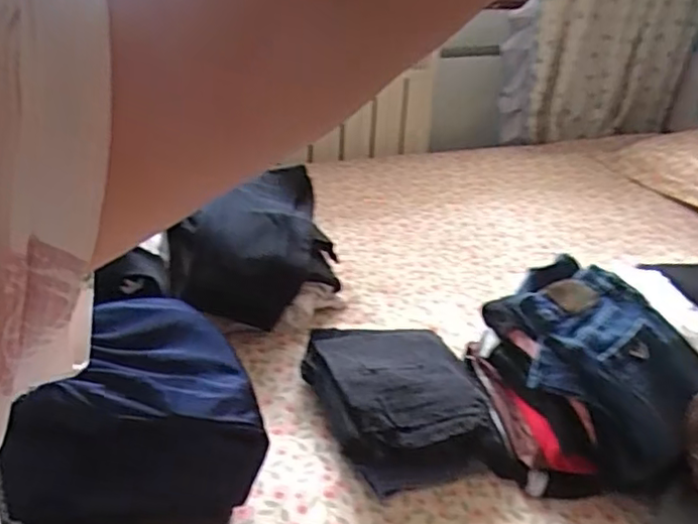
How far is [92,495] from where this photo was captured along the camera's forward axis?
0.620m

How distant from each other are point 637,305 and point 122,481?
654mm

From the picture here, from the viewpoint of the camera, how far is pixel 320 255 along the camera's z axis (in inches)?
41.10

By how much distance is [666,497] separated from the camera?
28.75 inches

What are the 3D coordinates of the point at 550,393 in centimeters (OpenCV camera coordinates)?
(24.2, 15.8, 75.8)

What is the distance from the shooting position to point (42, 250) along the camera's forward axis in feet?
0.569

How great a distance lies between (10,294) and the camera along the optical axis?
0.174 m

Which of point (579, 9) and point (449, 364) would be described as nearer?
point (449, 364)

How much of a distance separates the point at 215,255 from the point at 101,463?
14.87 inches

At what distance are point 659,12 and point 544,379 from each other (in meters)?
1.141

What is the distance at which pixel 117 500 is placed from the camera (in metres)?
0.628

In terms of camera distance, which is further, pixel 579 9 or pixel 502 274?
pixel 579 9

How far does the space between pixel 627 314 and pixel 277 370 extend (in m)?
0.478

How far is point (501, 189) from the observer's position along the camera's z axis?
4.705ft

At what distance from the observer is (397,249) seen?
1.230m

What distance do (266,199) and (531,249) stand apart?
1.782 ft

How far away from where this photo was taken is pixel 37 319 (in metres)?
0.196

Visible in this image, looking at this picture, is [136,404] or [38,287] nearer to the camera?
[38,287]

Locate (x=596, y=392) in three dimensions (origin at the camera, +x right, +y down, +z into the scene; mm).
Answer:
(282, 149, 719)

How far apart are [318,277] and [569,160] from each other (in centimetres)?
82.0

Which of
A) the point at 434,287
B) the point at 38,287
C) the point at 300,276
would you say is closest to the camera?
the point at 38,287

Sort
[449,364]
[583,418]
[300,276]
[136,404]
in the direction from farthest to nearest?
[300,276] > [449,364] > [583,418] > [136,404]

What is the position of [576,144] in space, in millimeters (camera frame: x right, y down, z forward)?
(575, -297, 1593)
